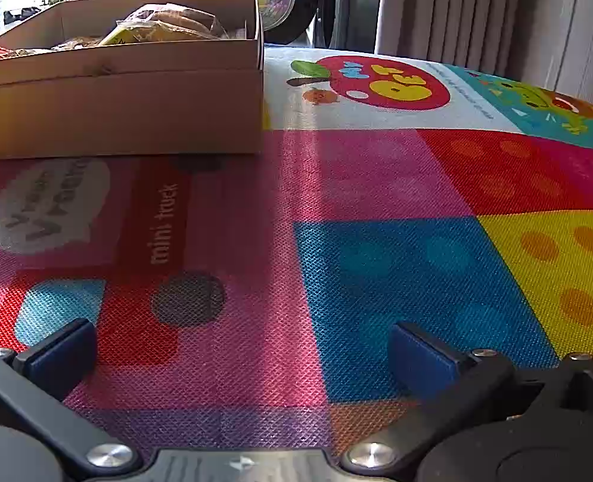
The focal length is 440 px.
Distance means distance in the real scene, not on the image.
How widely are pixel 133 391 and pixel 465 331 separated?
0.127 meters

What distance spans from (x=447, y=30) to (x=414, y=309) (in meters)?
0.776

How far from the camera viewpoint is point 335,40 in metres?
1.253

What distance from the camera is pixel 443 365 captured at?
10.0 centimetres

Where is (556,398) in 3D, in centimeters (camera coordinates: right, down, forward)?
(5.2, 3.1, 7.3)

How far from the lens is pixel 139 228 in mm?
201

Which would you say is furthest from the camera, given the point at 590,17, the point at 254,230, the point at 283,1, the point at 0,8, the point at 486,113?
the point at 0,8

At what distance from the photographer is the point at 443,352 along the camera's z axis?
0.340ft

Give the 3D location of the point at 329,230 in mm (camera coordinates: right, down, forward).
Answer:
(16, -5, 212)

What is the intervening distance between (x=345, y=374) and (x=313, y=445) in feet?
0.098

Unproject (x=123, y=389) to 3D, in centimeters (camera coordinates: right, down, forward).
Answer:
(-5.7, 5.1, 13.7)

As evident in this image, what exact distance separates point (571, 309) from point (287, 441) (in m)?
0.144

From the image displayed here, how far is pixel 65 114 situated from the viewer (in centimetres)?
22.9

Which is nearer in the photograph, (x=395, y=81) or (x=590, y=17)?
(x=395, y=81)

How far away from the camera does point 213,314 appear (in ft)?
0.546

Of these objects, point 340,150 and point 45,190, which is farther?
point 340,150

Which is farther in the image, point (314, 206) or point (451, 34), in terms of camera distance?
point (451, 34)

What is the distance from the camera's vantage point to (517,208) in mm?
238

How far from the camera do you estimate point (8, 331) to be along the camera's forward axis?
0.146m

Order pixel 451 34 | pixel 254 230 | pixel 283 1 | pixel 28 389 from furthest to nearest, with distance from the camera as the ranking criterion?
pixel 283 1 → pixel 451 34 → pixel 254 230 → pixel 28 389

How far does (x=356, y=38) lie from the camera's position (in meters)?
1.077

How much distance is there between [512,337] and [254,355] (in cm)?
10.5

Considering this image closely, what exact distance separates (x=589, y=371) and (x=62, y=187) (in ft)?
0.816
